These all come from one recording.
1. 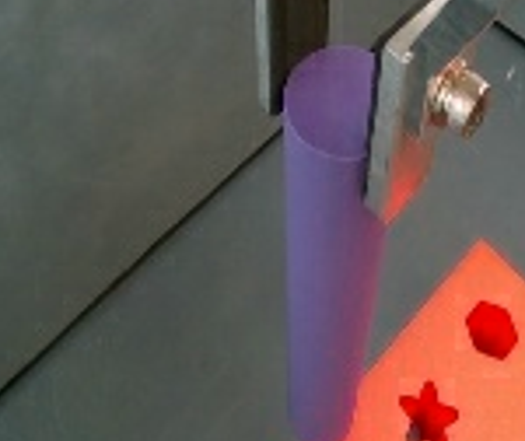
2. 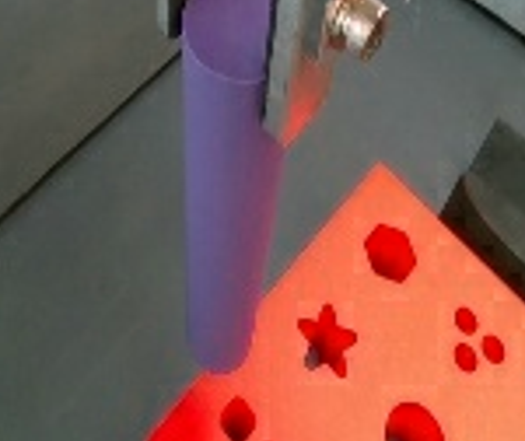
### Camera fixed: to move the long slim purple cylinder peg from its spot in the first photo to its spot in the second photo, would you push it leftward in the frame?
yes

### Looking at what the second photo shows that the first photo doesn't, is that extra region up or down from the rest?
down

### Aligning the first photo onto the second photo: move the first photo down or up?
up

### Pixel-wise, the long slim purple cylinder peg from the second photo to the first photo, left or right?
right

